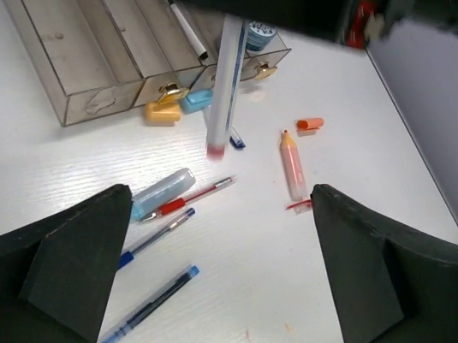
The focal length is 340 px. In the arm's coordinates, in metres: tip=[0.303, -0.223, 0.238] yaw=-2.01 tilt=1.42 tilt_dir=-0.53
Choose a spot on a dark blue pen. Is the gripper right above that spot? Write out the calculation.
Dark blue pen: pixel (146, 310)
Where the gripper would land: (116, 270)
Offset right in the picture ≈ 0.033 m
Offset up in the picture ≈ -0.034 m
Picture right, in the arm's axes = (cos(yaw), sin(yaw)) = (cos(-2.01), sin(-2.01)) = (-0.425, -0.905)
Picture up, in the arm's axes = (-sin(yaw), cos(yaw)) = (0.905, -0.425)
Move = offset right · picture right + offset up · picture up = 0.033 · (-0.425, -0.905) + (-0.034) · (0.905, -0.425) = (-0.045, -0.015) m
New position = tip + move = (0.303, -0.223) + (-0.045, -0.015) = (0.258, -0.238) m
Length of the move = √((-0.045)² + (-0.015)²) = 0.047 m
Lined up (within 0.02 m)? 0.047 ≥ 0.02, so no
